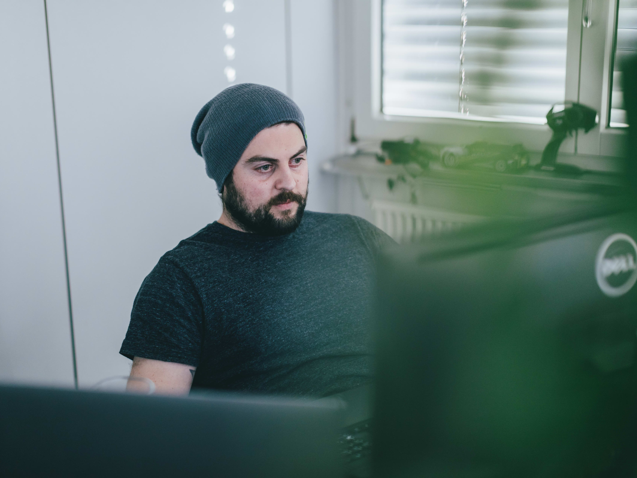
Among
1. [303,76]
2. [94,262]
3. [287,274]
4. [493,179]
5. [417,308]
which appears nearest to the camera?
[493,179]

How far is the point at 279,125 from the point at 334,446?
1048 mm

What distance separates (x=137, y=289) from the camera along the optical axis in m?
2.14

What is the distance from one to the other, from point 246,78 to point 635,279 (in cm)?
199

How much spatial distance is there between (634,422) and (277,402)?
0.27 meters

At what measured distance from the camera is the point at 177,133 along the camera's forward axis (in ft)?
7.08

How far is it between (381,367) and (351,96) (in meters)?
2.30

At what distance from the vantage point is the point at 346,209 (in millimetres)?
2671

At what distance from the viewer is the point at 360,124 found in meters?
2.58

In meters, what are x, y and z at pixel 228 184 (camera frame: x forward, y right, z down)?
(1.49, -0.21, -0.13)

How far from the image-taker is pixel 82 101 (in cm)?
194

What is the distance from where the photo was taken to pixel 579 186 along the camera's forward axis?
114 cm

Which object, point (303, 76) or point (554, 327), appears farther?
point (303, 76)

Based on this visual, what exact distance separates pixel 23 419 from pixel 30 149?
1.45m

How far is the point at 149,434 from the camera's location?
0.56 metres

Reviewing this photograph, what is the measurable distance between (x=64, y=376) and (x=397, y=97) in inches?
60.0

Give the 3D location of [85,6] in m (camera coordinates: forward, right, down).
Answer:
(1.92, -0.69, -0.69)

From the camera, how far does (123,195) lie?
2.07 meters

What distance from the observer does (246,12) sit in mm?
2281

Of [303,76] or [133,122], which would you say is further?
[303,76]

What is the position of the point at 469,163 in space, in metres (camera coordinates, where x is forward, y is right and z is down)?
(0.28, 0.07, -0.03)

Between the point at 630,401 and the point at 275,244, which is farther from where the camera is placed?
the point at 275,244

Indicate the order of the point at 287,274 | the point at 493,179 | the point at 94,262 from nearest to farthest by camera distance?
the point at 493,179, the point at 287,274, the point at 94,262
